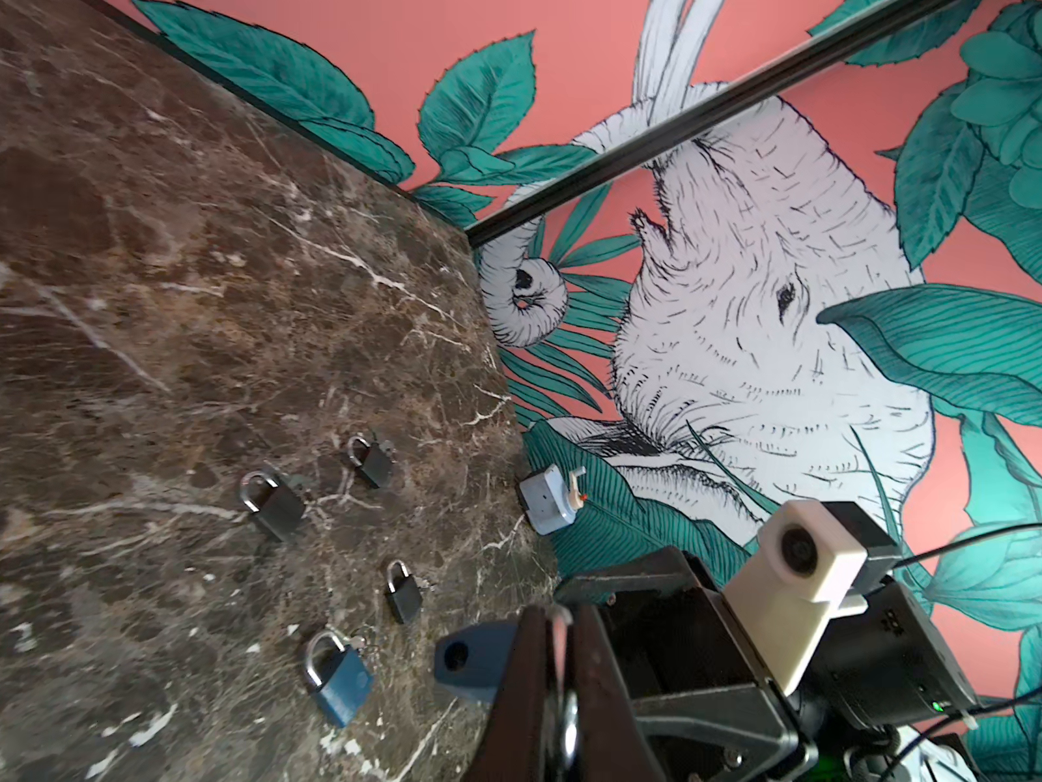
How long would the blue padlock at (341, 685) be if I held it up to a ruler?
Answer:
2.4 inches
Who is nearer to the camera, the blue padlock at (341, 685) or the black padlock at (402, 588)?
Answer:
The blue padlock
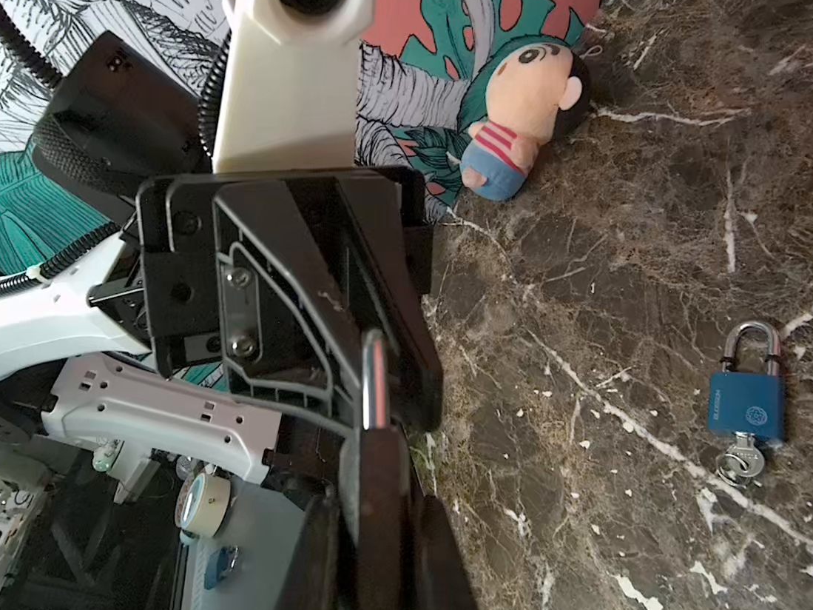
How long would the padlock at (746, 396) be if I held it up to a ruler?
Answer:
2.7 inches
